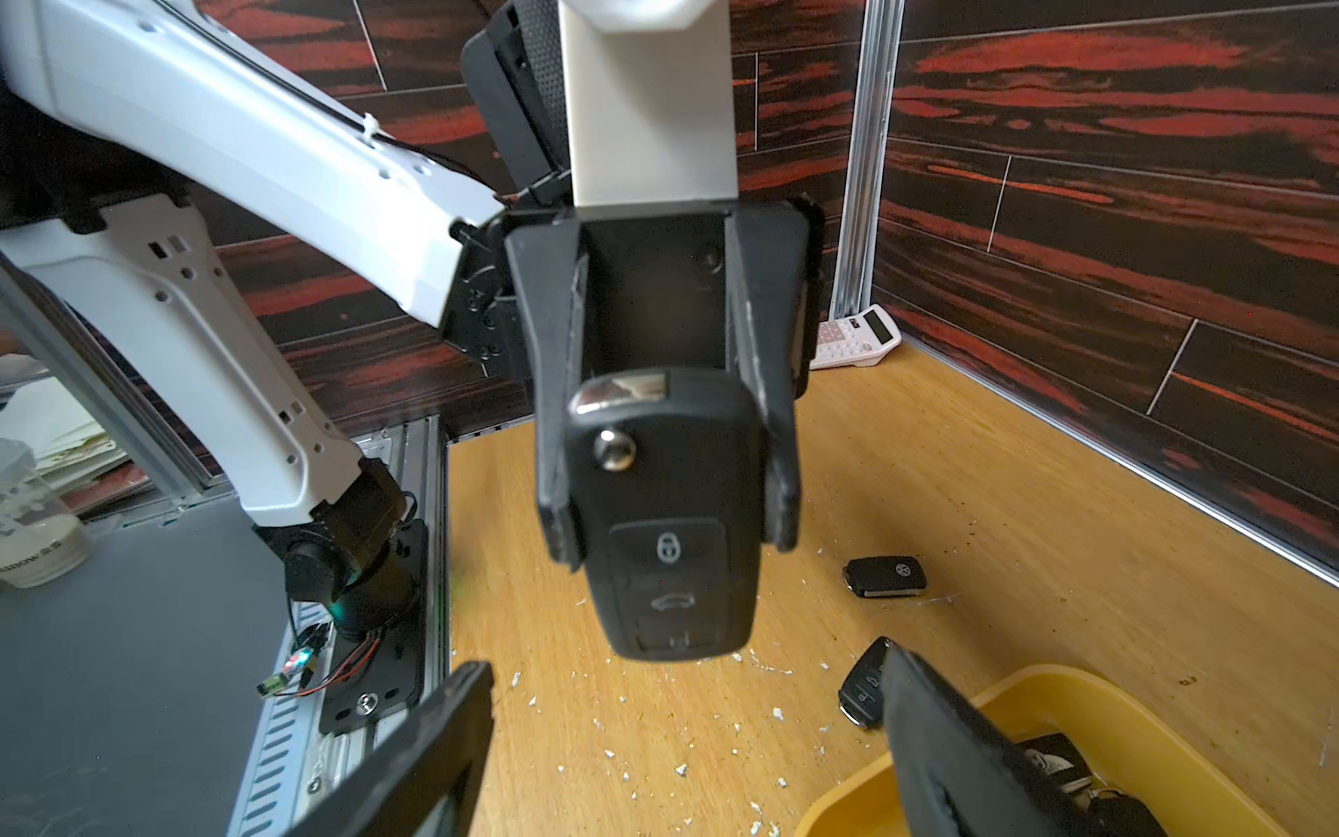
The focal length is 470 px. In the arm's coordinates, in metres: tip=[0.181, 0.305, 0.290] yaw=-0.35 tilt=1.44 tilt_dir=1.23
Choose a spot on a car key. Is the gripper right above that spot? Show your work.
Car key: at (667, 523)
Spot straight below the gripper: below the image
Error right in the image: about 0.000 m
Error up in the image: about 0.008 m
Image right, in the arm's axes = (cos(yaw), sin(yaw)) = (cos(-0.35), sin(-0.35)) = (0.939, -0.343)
Image up, in the arm's axes = (-sin(yaw), cos(yaw)) = (0.343, 0.939)
Move = error right * image right + error up * image up = 0.000 * (0.939, -0.343) + 0.008 * (0.343, 0.939) = (0.003, 0.008) m
New position = tip + move = (0.181, 0.305) + (0.003, 0.008) = (0.184, 0.313) m
Distance to move = sqrt(0.003^2 + 0.008^2) = 0.009 m
Lined up (within 0.02 m)? 0.009 < 0.02, so yes
